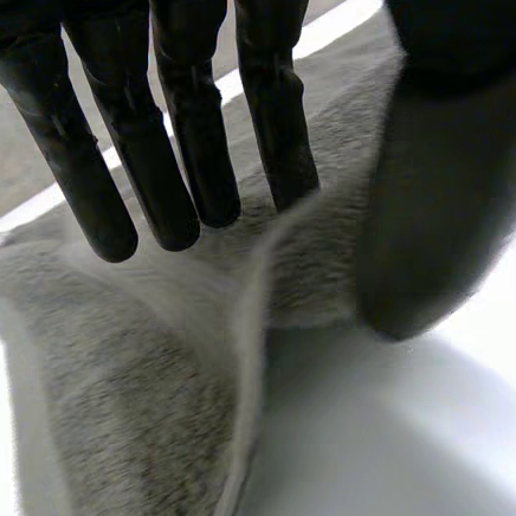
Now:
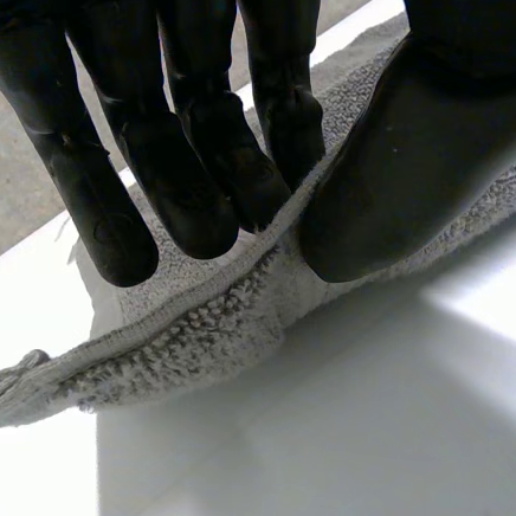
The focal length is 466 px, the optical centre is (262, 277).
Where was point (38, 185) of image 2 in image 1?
out of view
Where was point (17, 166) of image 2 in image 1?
out of view
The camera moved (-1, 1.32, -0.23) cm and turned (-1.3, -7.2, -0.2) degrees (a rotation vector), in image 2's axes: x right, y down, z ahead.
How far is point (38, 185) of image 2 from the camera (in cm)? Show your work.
In image 1: out of view, so can't triangulate
Depth by eye ≈ 58.7 cm
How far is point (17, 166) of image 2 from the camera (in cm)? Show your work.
In image 1: out of view, so can't triangulate
Depth by eye ≈ 57.1 cm
